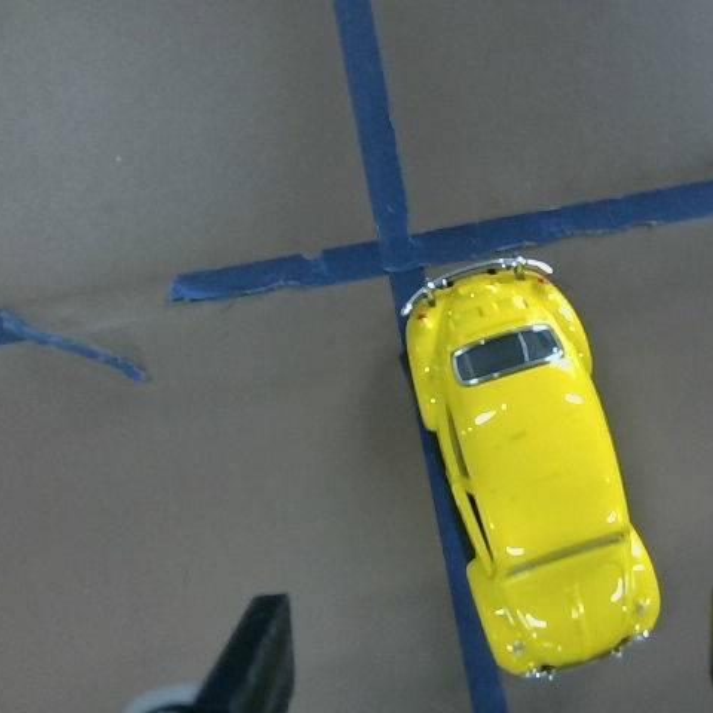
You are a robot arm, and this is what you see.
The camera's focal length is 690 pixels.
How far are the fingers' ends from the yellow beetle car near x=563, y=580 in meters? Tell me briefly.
Around 0.019 meters, I'd say.
